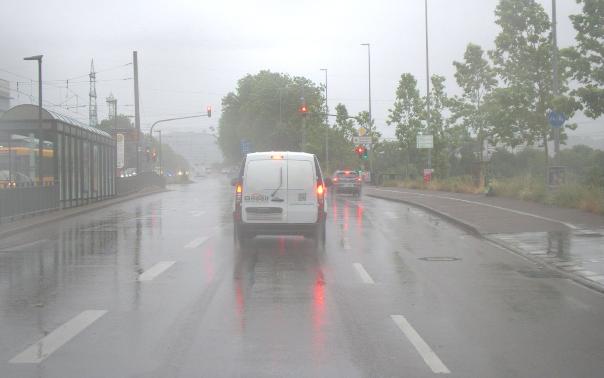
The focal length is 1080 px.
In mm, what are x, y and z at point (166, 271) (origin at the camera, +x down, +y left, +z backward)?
(1235, 1941, -15633)

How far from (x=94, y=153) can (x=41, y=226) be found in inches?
550

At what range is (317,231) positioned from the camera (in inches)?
759

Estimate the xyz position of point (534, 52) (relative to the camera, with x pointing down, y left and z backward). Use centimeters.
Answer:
(-535, -953, -4379)

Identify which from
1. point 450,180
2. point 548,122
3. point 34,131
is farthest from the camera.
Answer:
point 450,180

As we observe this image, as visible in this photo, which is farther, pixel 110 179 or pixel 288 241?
pixel 110 179

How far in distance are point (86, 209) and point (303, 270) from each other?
16487 mm

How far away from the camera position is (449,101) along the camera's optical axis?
231 feet

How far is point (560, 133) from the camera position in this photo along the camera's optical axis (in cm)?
4375

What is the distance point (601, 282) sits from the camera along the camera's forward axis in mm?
14146

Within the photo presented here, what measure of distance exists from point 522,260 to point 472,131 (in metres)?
39.6

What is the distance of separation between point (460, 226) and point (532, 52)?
663 inches

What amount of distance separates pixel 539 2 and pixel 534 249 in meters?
26.5

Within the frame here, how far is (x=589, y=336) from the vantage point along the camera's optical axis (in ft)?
31.9

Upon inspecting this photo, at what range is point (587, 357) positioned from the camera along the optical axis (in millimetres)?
8750

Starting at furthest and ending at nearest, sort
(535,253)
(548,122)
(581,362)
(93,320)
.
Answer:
(548,122) → (535,253) → (93,320) → (581,362)

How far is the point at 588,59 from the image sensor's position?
3147cm

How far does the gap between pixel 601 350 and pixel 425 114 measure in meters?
61.2

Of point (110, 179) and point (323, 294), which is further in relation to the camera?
point (110, 179)

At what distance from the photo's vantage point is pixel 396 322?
10.7m

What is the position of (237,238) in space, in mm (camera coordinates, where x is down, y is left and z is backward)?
(982, 1152, -19874)

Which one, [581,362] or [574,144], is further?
[574,144]

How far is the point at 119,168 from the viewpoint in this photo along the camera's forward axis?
156 ft
